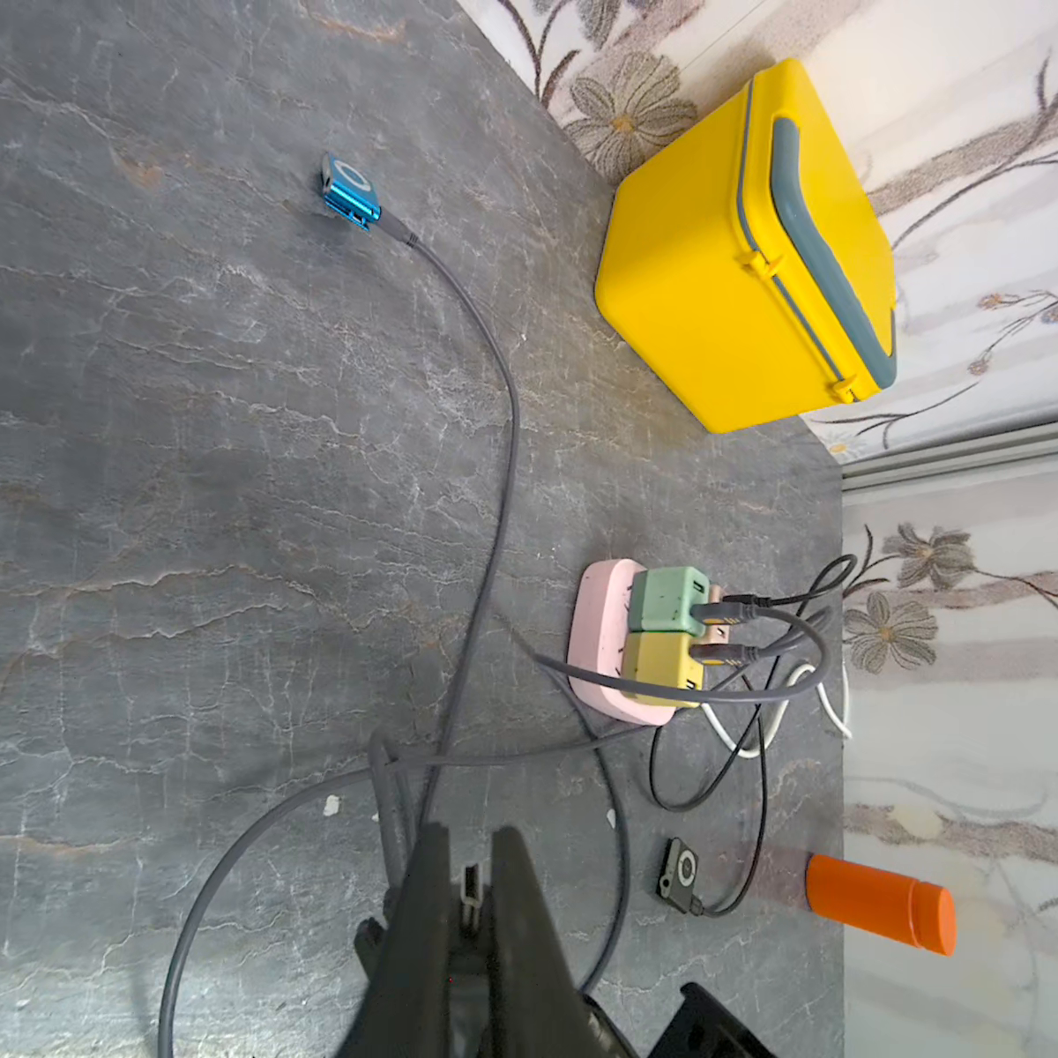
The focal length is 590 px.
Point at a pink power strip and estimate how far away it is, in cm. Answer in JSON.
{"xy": [607, 582], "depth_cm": 40.8}
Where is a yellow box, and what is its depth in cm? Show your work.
Location: (748, 288)
Endpoints: (677, 139), (812, 409)
Span in pixels = √((812 − 677)² + (409 − 139)²) = 302 px
Actual span ≈ 23.5 cm
Depth = focal length × actual span / span in pixels = 590 × 23.5 / 302 = 45.9 cm
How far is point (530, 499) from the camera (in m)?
0.407
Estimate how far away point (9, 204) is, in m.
0.233
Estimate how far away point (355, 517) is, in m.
0.317
